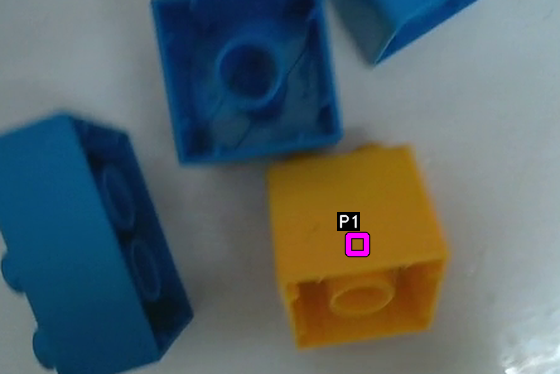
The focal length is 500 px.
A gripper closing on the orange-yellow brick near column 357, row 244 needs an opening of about 3.1 cm.
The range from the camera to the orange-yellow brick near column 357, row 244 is 9.1 cm.
